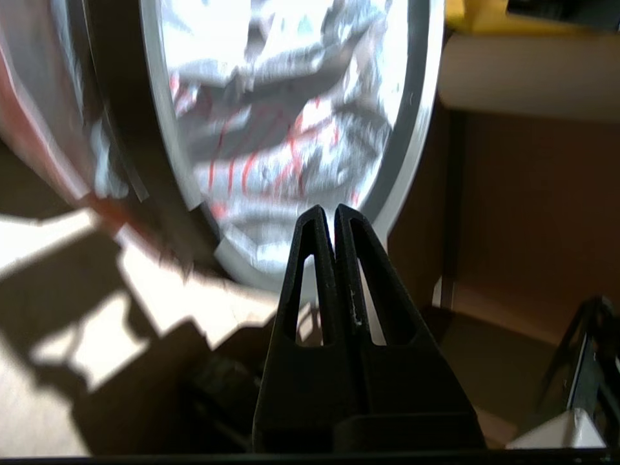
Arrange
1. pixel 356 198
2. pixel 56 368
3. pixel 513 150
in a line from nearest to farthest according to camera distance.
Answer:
pixel 356 198 → pixel 56 368 → pixel 513 150

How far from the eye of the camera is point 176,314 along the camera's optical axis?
526mm

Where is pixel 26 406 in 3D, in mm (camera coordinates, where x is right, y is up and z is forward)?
(-282, -173, 404)

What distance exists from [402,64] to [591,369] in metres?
0.49

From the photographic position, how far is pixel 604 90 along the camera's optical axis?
666mm

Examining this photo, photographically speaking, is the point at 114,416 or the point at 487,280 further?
the point at 487,280

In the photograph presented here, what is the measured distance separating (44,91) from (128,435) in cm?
51.3

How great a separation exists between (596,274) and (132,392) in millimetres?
1143

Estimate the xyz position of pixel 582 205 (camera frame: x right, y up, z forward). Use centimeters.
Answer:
(66.2, 6.7, 104.8)

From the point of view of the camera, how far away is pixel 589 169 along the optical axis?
998mm

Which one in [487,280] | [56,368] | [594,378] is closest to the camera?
[56,368]

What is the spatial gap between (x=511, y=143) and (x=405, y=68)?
0.87 meters

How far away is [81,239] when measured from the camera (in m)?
0.41

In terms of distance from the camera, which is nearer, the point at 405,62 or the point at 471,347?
the point at 405,62

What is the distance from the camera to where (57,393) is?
0.43 meters

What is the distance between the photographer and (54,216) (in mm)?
384

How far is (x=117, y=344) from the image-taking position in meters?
0.47

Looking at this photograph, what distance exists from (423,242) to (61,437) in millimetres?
988

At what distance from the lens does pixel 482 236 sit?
1254mm

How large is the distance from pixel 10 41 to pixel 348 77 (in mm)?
231

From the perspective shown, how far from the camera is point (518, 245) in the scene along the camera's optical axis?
120.0cm

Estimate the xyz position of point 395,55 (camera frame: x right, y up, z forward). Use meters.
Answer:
(0.063, 0.131, 0.315)

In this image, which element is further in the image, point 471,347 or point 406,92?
point 471,347
